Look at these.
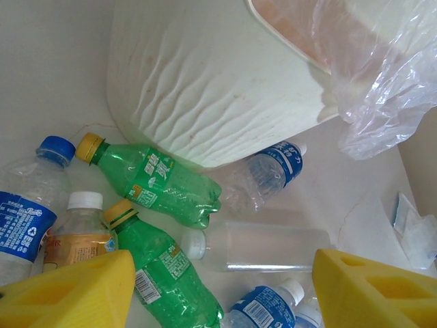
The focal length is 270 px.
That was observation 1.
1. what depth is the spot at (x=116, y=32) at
Approx. 0.237 m.
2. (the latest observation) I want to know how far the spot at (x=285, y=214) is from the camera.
Approx. 0.416 m.
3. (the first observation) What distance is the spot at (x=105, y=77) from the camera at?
Approx. 0.341 m.
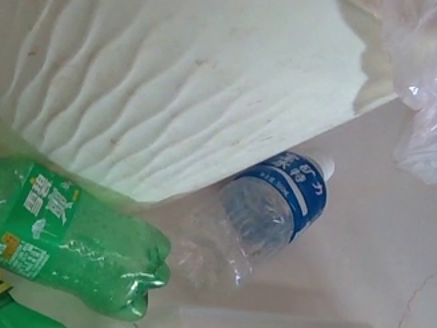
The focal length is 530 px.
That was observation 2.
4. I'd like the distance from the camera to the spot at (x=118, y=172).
Approx. 0.283 m.
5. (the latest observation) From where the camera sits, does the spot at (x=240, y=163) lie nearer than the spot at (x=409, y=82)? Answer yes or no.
No.
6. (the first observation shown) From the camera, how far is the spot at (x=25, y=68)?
Approx. 0.297 m.
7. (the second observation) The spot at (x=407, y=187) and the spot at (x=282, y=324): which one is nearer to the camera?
The spot at (x=282, y=324).
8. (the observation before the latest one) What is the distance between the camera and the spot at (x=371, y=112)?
Approx. 0.142 m.
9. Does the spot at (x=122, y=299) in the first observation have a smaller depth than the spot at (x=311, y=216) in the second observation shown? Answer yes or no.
Yes.
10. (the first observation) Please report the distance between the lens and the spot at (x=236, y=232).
Approx. 0.304 m.
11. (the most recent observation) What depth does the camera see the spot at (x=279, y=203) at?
Approx. 0.366 m.
